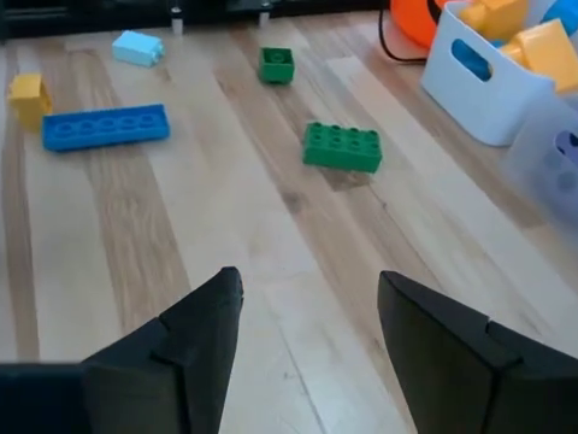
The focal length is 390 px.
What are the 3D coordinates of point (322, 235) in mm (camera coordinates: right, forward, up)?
(24, 292, -14)

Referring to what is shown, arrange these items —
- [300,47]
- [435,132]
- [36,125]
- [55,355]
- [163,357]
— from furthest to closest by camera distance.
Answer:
[300,47], [435,132], [36,125], [55,355], [163,357]

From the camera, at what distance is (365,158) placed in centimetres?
33.1

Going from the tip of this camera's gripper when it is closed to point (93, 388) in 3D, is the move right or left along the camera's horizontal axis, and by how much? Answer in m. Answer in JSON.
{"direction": "left", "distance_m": 0.024}

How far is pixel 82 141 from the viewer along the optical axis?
0.30 meters

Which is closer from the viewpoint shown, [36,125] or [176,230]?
[176,230]

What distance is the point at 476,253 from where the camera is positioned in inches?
12.00

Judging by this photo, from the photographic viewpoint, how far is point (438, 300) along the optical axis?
0.09 meters

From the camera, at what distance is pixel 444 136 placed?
15.50 inches

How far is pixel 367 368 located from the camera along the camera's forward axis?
0.24 meters

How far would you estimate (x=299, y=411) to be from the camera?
21.4cm

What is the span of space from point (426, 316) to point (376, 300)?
19.3cm

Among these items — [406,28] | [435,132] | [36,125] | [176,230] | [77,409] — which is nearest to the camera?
[77,409]

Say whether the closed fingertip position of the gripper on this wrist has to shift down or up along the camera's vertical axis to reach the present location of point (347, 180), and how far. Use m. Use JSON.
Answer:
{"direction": "up", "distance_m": 0.050}

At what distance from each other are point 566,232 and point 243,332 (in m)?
0.28

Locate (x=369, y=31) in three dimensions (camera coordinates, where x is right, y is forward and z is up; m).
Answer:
(0.103, 0.510, 0.239)

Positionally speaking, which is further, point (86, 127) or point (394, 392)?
point (86, 127)

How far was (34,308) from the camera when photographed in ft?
0.74

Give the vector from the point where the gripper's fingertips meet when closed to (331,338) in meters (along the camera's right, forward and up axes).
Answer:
(0.020, 0.135, -0.056)

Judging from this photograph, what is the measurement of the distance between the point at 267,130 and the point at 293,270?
0.485 feet

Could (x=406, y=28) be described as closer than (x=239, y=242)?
No

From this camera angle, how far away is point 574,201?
0.32m

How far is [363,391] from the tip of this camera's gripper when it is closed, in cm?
14.7

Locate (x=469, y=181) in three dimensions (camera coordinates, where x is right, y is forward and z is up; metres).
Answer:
(0.161, 0.356, 0.032)

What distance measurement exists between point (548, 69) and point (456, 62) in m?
0.08

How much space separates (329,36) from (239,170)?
0.871 feet

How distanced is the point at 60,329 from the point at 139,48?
0.28 m
